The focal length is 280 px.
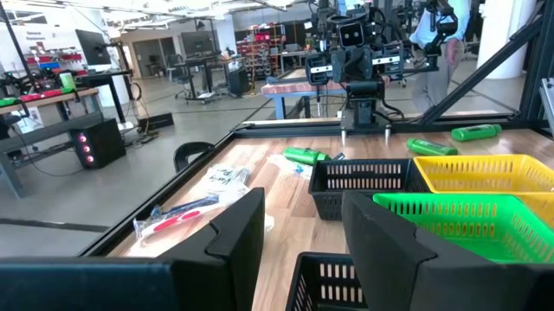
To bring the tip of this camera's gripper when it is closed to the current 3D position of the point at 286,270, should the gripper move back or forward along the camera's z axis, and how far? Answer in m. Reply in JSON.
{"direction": "forward", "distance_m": 0.212}

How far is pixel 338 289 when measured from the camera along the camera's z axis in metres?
0.260

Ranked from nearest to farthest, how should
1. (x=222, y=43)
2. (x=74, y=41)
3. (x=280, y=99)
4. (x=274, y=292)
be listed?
1. (x=274, y=292)
2. (x=280, y=99)
3. (x=74, y=41)
4. (x=222, y=43)

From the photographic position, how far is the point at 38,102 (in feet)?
7.741

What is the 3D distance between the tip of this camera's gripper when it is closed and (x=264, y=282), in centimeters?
23.4

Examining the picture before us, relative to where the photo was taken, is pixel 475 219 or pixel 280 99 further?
pixel 280 99

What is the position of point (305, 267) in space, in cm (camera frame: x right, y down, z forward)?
(2.4, 9.7, 25.2)

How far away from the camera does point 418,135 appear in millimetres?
665

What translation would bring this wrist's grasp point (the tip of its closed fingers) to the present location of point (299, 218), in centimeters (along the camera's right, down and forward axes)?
(2.1, 6.8, 30.1)

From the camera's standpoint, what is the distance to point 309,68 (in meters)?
0.579

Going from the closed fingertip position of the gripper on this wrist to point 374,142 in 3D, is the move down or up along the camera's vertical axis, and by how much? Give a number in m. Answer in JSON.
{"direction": "up", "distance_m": 0.057}

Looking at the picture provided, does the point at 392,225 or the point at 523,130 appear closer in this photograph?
the point at 392,225

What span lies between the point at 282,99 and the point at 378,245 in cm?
168.6

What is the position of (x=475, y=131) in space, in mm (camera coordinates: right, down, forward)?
(419, -58, 593)

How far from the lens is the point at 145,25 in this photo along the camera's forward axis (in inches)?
168.28

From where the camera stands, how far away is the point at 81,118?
3.098 meters

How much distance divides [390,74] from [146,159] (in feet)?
9.843

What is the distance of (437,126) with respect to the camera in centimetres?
66.5

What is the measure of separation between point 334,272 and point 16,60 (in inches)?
146.52

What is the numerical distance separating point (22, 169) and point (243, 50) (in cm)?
322.6

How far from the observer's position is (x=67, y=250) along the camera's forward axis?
67.18 inches

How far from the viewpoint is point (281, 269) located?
32.5 centimetres

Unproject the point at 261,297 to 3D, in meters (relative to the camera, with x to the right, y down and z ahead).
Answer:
(-0.018, 0.144, 0.291)

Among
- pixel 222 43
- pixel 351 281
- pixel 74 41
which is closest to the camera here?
pixel 351 281

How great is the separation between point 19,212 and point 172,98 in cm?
272.6

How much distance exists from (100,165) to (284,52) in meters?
2.915

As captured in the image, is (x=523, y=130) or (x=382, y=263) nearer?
(x=382, y=263)
